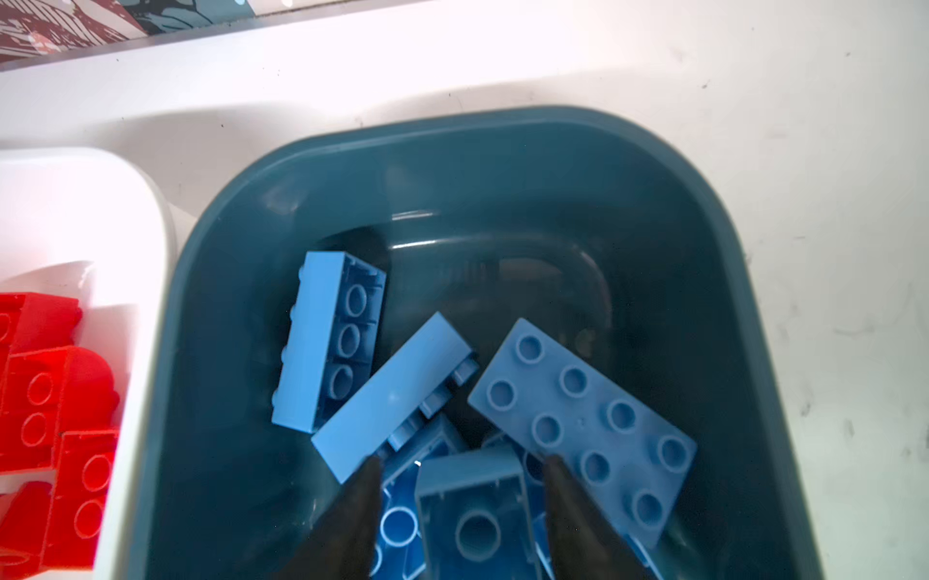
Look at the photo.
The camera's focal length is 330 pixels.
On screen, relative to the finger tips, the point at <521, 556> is lower.
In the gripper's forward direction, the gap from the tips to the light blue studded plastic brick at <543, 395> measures 0.9 inches.
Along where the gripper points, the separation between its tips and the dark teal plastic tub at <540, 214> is 2.9 inches.
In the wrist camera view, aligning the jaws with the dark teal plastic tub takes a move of 1.4 inches to the right and 2.0 inches up.
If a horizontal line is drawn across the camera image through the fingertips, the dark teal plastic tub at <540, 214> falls above it.
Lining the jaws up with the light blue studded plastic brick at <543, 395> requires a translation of 1.1 inches to the right and 0.2 inches up.
